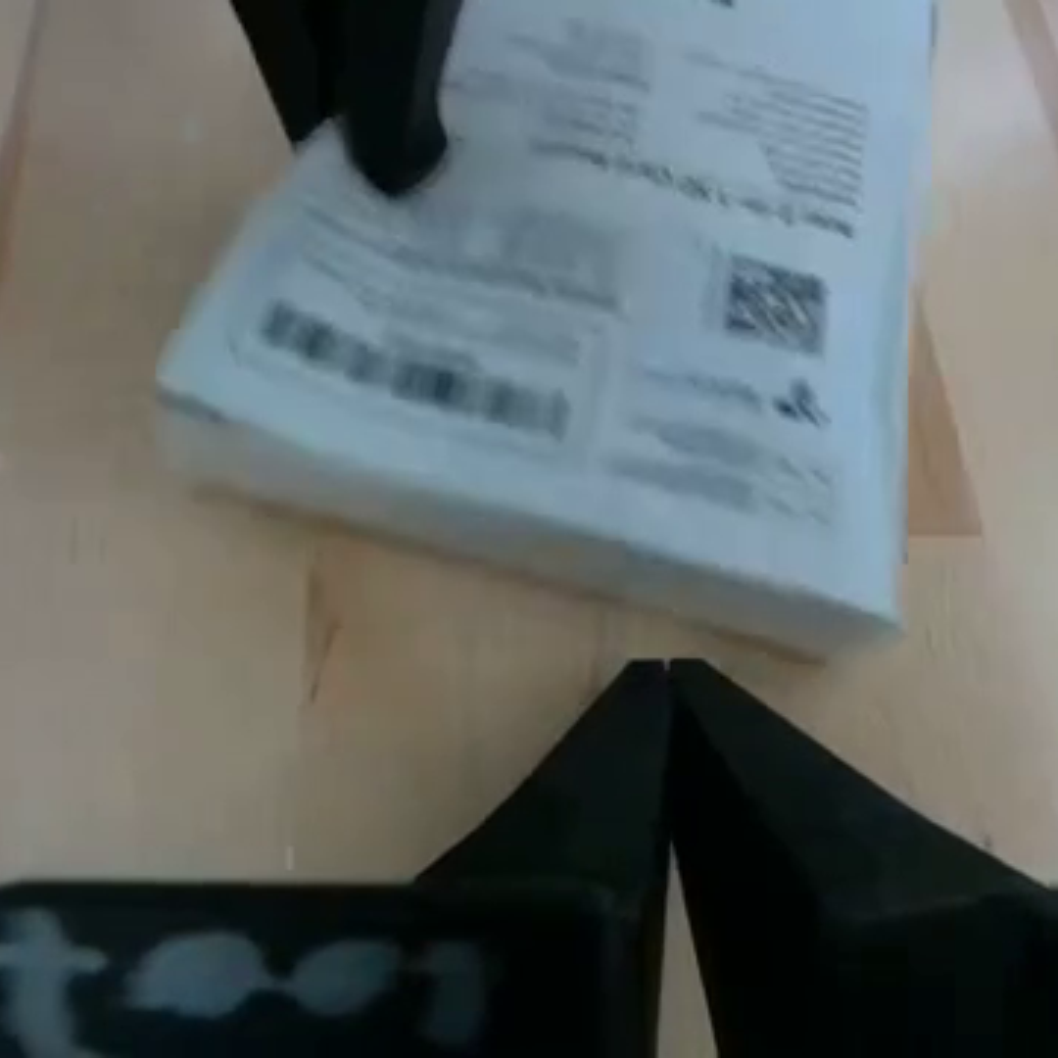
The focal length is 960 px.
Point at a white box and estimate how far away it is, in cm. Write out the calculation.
Location: (551, 365)
Edge pixels: (206, 287), (907, 328)
Size in the image = sqrt((907 - 206)^2 + (328 - 287)^2) = 702 px
True size ≈ 9.6 cm
Distance = focal length * true size / size in the image = 960 * 9.6 / 702 = 13.1 cm
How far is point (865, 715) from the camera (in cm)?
11.2
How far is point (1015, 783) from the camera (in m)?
0.112
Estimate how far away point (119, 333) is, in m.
0.117
